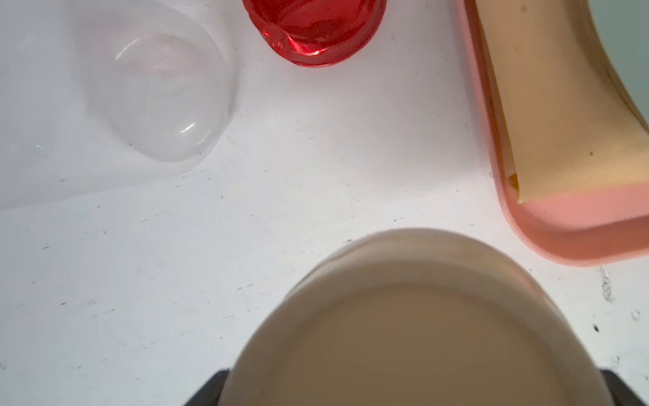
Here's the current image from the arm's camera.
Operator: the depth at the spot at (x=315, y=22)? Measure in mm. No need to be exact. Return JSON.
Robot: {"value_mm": 180}
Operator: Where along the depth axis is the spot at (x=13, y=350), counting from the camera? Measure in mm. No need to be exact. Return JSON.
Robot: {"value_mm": 257}
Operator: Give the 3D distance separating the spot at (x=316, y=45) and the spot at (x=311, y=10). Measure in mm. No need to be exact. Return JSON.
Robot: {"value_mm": 14}
